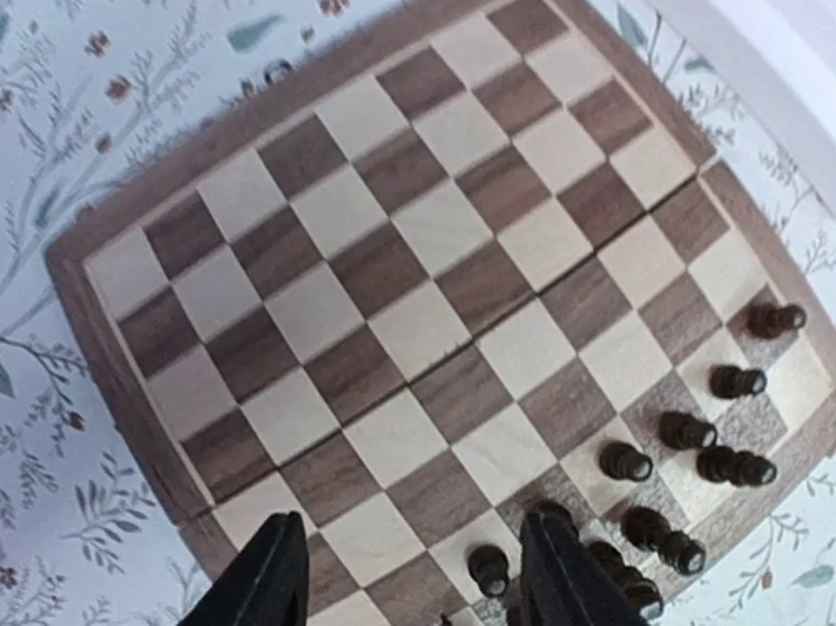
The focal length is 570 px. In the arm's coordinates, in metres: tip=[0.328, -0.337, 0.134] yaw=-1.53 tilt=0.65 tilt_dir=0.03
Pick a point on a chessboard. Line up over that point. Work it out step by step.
Chessboard: at (444, 269)
Spot straight below the gripper: (414, 451)
Error right in the picture ≈ 0.013 m
Error up in the picture ≈ 0.071 m
Picture right, in the arm's axes = (cos(yaw), sin(yaw)) = (cos(-1.53), sin(-1.53)) = (0.041, -0.999)
Picture up, in the arm's axes = (-sin(yaw), cos(yaw)) = (0.999, 0.041)
Move = error right · picture right + error up · picture up = 0.013 · (0.041, -0.999) + 0.071 · (0.999, 0.041) = (0.071, -0.010) m
New position = tip + move = (0.328, -0.337) + (0.071, -0.010) = (0.399, -0.347) m
Distance to move = √(0.071² + (-0.010)²) = 0.072 m
Already lined up (within 0.02 m)? 0.072 ≥ 0.02, so no
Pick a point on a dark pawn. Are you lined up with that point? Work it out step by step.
Dark pawn: at (647, 530)
Spot straight below the gripper: (414, 451)
Error right in the picture ≈ 0.089 m
Error up in the picture ≈ -0.035 m
Picture right, in the arm's axes = (cos(yaw), sin(yaw)) = (cos(-1.53), sin(-1.53)) = (0.041, -0.999)
Picture up, in the arm's axes = (-sin(yaw), cos(yaw)) = (0.999, 0.041)
Move = error right · picture right + error up · picture up = 0.089 · (0.041, -0.999) + (-0.035) · (0.999, 0.041) = (-0.031, -0.090) m
New position = tip + move = (0.328, -0.337) + (-0.031, -0.090) = (0.297, -0.427) m
Distance to move = √((-0.031)² + (-0.090)²) = 0.095 m
Lined up (within 0.02 m)? 0.095 ≥ 0.02, so no
